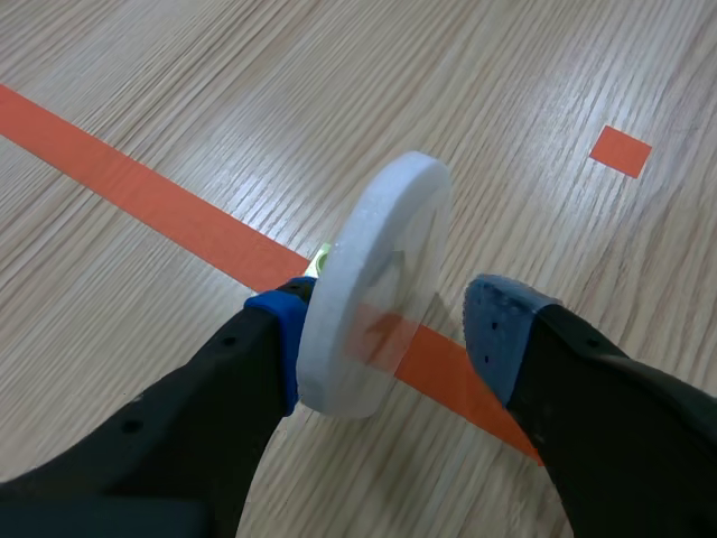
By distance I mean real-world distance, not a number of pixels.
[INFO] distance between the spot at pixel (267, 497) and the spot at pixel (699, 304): 16.4 centimeters.
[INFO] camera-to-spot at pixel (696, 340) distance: 15.1 centimeters.
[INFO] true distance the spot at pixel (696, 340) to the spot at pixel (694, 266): 2.9 centimeters.
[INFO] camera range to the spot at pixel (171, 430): 7.4 centimeters.
